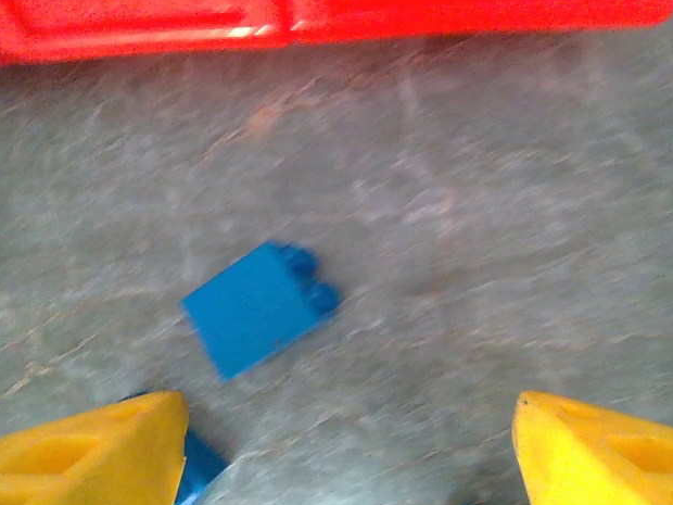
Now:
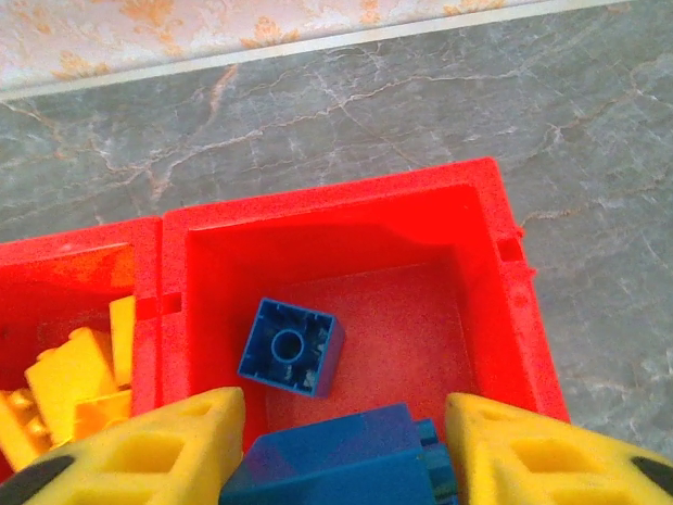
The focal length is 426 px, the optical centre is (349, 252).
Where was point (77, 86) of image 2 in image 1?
out of view
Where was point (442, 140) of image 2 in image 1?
out of view
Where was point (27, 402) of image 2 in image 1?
out of view
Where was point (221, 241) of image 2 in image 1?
out of view
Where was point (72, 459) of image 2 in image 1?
on the gripper
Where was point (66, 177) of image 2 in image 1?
out of view
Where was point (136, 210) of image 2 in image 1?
out of view
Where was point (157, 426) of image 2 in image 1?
on the gripper
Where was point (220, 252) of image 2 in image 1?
out of view
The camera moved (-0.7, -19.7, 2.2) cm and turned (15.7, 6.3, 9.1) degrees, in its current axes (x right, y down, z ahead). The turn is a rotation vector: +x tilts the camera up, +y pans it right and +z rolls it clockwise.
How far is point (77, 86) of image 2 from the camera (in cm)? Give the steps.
Same point in image 1: out of view, so can't triangulate
Depth by eye ≈ 28.5 cm
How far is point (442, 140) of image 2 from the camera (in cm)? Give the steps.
Same point in image 1: out of view, so can't triangulate
Depth by eye ≈ 24.0 cm
